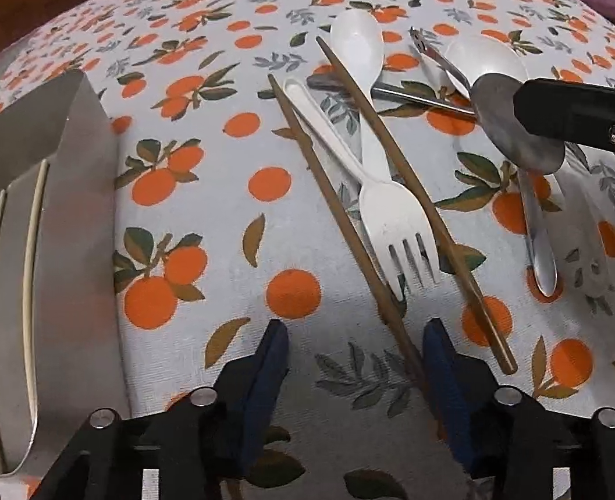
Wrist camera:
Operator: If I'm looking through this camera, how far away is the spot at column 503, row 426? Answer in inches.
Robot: 2.6 in
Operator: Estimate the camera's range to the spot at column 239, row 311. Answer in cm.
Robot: 13.8 cm
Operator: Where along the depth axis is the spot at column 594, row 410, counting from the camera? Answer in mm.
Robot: 97 mm
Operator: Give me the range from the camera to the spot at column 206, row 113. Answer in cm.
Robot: 19.9 cm
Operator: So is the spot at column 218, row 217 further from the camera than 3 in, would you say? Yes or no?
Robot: yes
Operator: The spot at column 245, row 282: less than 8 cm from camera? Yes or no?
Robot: no
